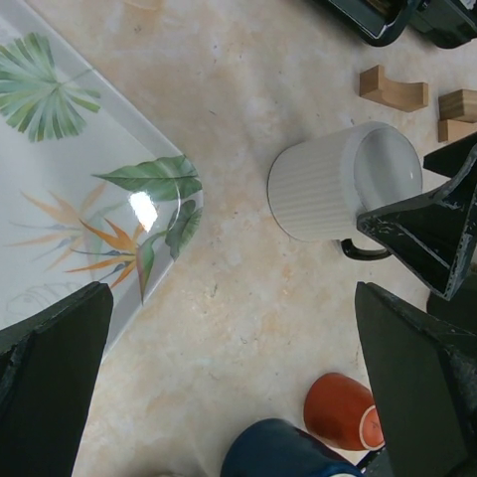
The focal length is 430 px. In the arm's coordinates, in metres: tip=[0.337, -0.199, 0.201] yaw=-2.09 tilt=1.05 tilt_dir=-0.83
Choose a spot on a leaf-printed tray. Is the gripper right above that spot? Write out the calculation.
Leaf-printed tray: pixel (0, 191)
Where the gripper would land: (113, 288)
Gap right in the picture ≈ -0.075 m
Gap up in the picture ≈ 0.061 m
Picture right, in the arm's axes = (cos(yaw), sin(yaw)) = (cos(-2.09), sin(-2.09)) = (-0.496, -0.868)
Picture up, in the arm's axes = (-sin(yaw), cos(yaw)) = (0.868, -0.496)
Move = gap right * picture right + gap up * picture up = -0.075 * (-0.496, -0.868) + 0.061 * (0.868, -0.496) = (0.090, 0.035) m
New position = tip + move = (0.337, -0.199) + (0.090, 0.035) = (0.427, -0.164) m
Distance to move = sqrt(0.090^2 + 0.035^2) = 0.097 m
Lined up (within 0.02 m)? 0.097 >= 0.02, so no
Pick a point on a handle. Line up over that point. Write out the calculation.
Handle: pixel (366, 255)
Where the gripper would land: (113, 288)
Gap right in the picture ≈ 0.234 m
Gap up in the picture ≈ 0.030 m
Picture right, in the arm's axes = (cos(yaw), sin(yaw)) = (cos(-2.09), sin(-2.09)) = (-0.496, -0.868)
Picture up, in the arm's axes = (-sin(yaw), cos(yaw)) = (0.868, -0.496)
Move = gap right * picture right + gap up * picture up = 0.234 * (-0.496, -0.868) + 0.030 * (0.868, -0.496) = (-0.090, -0.218) m
New position = tip + move = (0.337, -0.199) + (-0.090, -0.218) = (0.247, -0.417) m
Distance to move = sqrt((-0.090)^2 + (-0.218)^2) = 0.236 m
Lined up to begin with (within 0.02 m)? 0.236 >= 0.02, so no
